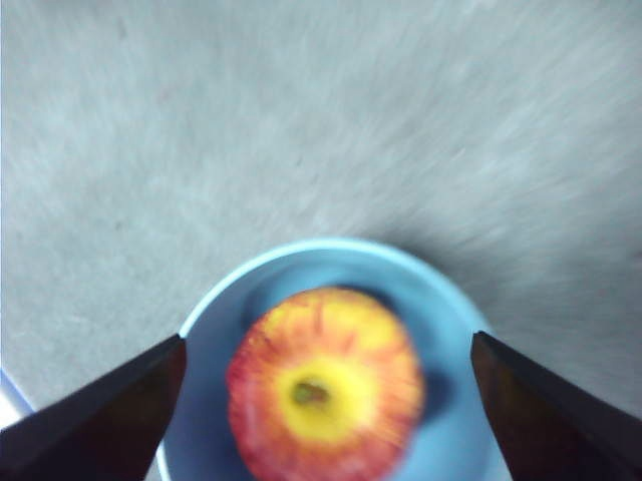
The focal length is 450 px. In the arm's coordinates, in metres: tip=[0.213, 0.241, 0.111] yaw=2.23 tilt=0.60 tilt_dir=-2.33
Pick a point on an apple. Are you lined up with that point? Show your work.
Apple: at (324, 378)
Spot straight below the gripper: (339, 346)
Offset right in the image: about -0.005 m
Offset up in the image: about -0.010 m
Image right, in the arm's axes = (cos(yaw), sin(yaw)) = (cos(2.23), sin(2.23)) = (-0.612, 0.790)
Image up, in the arm's axes = (-sin(yaw), cos(yaw)) = (-0.790, -0.612)
Move = offset right * image right + offset up * image up = -0.005 * (-0.612, 0.790) + (-0.010) * (-0.790, -0.612) = (0.011, 0.002) m
Target = tip + move = (0.213, 0.241) + (0.011, 0.002) = (0.224, 0.243) m
Length of the move = sqrt(0.011^2 + 0.002^2) = 0.011 m
Lined up (within 0.02 m)? 0.011 < 0.02, so yes
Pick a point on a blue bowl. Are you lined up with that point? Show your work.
Blue bowl: at (453, 446)
Spot straight below the gripper: (339, 346)
Offset right in the image: about 0.042 m
Offset up in the image: about -0.037 m
Image right, in the arm's axes = (cos(yaw), sin(yaw)) = (cos(2.23), sin(2.23)) = (-0.612, 0.790)
Image up, in the arm's axes = (-sin(yaw), cos(yaw)) = (-0.790, -0.612)
Move = offset right * image right + offset up * image up = 0.042 * (-0.612, 0.790) + (-0.037) * (-0.790, -0.612) = (0.004, 0.056) m
Target = tip + move = (0.213, 0.241) + (0.004, 0.056) = (0.217, 0.297) m
Length of the move = sqrt(0.004^2 + 0.056^2) = 0.056 m
Lined up (within 0.02 m)? 0.056 >= 0.02, so no
